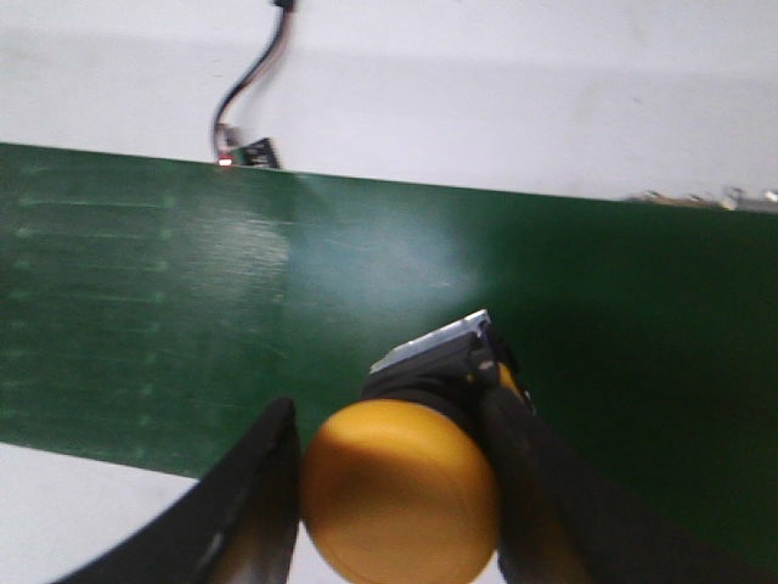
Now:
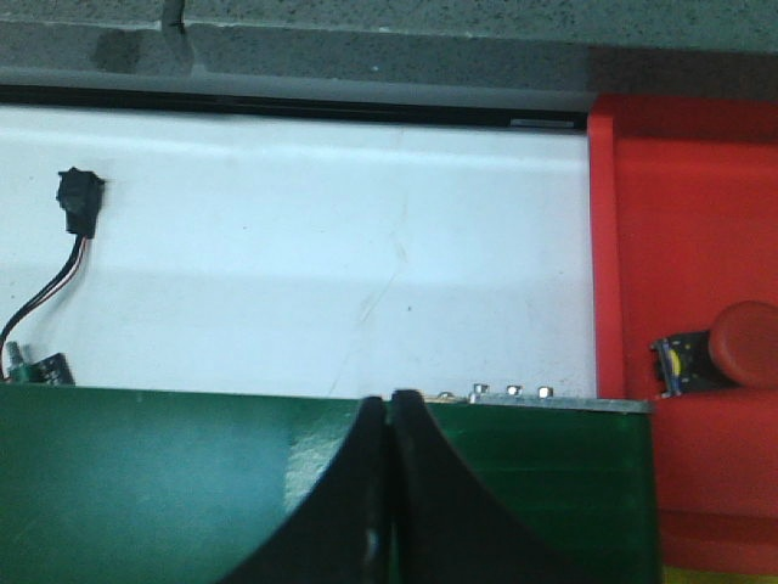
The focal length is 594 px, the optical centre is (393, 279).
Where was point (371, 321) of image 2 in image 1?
[589, 114]
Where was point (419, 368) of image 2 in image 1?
[640, 168]
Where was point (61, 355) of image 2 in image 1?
[268, 140]
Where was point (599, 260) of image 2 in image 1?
out of view
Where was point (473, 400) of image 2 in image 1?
[733, 206]
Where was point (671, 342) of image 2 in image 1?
out of view
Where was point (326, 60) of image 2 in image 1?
out of view
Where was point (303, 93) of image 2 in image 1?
out of view
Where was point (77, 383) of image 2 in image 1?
[285, 169]
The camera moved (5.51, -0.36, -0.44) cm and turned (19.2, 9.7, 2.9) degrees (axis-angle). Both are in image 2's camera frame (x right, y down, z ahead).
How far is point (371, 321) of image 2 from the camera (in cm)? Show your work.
In image 1: (589, 114)
Lens distortion: small
Without the rotation = (589, 114) rotated by (-19.2, -9.7, -2.9) degrees = (474, 313)
Shift in x = 474 - 371 = 103 px
Pixels from centre = 474 - 393 = 81 px
Depth = (focal length × move right - pixels from centre × move ahead) / shift = (594 × 5.51 - 81 × (-0.44)) / 103 = (3272.94 - (-35.64)) / 103 = 3308.58 / 103 = 32.1 cm
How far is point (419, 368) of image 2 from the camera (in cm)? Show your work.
In image 1: (640, 168)
Lens distortion: small
Without the rotation = (640, 168) rotated by (-19.2, -9.7, -2.9) degrees = (526, 361)
Shift in x = 526 - 419 = 107 px
Pixels from centre = 526 - 393 = 133 px
Depth = (focal length × move right - pixels from centre × move ahead) / shift = (594 × 5.51 - 133 × (-0.44)) / 107 = (3272.94 - (-58.52)) / 107 = 3331.46 / 107 = 31.1 cm
